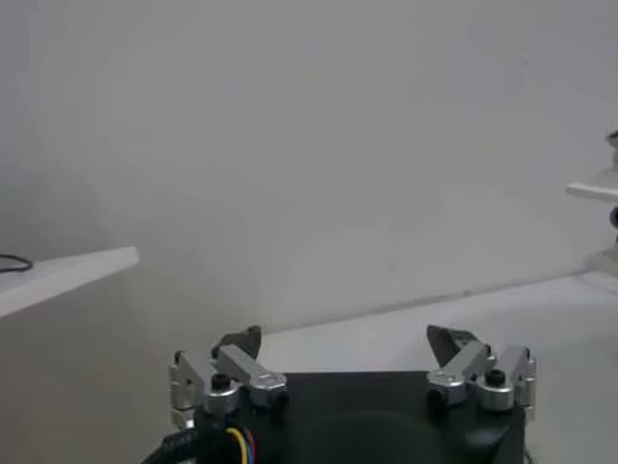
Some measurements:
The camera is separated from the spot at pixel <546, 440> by 12.6 inches.
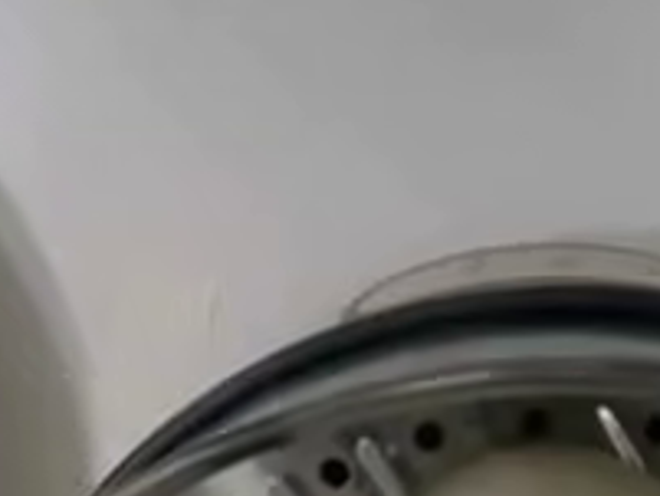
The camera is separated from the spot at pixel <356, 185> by 15.0 inches.
